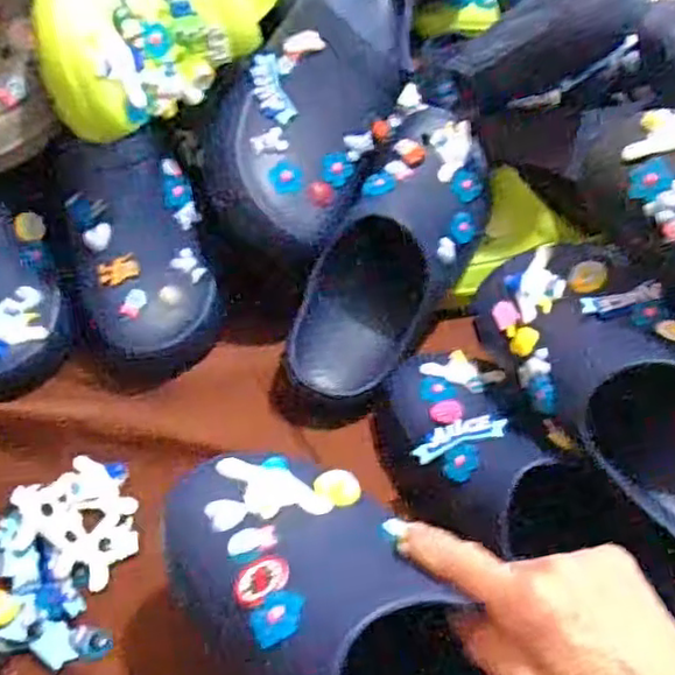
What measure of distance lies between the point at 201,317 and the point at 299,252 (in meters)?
0.099

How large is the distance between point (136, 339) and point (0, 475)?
0.141 m

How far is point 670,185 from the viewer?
440 mm

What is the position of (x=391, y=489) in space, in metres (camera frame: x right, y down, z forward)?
(0.040, 0.113, 0.558)

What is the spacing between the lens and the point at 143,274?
23.49 inches

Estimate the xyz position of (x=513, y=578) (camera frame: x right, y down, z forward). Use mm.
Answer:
(74, 102, 312)

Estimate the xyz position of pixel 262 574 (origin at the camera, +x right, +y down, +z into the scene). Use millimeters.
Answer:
(-35, 112, 354)

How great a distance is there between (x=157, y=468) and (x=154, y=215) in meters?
0.198

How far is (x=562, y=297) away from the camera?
20.09 inches

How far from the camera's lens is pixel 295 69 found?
0.598m

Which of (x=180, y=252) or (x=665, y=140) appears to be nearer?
(x=665, y=140)

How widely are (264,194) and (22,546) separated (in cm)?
30.3

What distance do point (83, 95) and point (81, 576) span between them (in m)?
0.319

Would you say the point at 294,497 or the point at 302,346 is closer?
the point at 294,497

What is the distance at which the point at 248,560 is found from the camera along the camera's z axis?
1.202 ft

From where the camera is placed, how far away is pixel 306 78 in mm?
599

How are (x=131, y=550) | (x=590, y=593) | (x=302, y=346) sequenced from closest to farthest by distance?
1. (x=590, y=593)
2. (x=131, y=550)
3. (x=302, y=346)

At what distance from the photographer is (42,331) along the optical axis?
599mm

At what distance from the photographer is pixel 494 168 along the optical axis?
0.658 m

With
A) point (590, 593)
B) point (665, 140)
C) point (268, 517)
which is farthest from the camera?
point (665, 140)

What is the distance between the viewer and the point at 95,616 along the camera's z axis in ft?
1.612

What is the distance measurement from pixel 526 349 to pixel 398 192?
167 millimetres

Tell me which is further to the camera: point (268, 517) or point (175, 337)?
point (175, 337)
